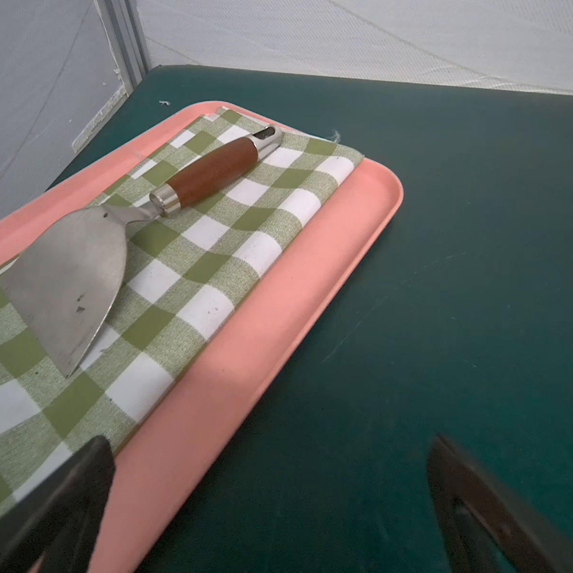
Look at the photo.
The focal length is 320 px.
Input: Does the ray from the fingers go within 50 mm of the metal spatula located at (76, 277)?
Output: No.
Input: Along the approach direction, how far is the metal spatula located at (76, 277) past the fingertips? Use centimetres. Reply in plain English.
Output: The metal spatula located at (76, 277) lies ahead of the gripper tips, along the gripper axis, by 9.7 cm.
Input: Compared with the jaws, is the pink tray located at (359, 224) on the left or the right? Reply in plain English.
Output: To grasp the pink tray located at (359, 224), the jaws have to slide right.
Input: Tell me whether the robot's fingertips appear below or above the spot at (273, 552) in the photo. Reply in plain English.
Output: In the photo, the robot's fingertips are above the spot at (273, 552).
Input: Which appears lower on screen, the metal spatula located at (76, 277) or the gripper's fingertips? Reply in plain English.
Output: In the photo, the gripper's fingertips appear lower than the metal spatula located at (76, 277).
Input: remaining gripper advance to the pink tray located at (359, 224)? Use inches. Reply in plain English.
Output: Only counting the approach direction, the pink tray located at (359, 224) is forward of the fingertip plane by 5.9 in.
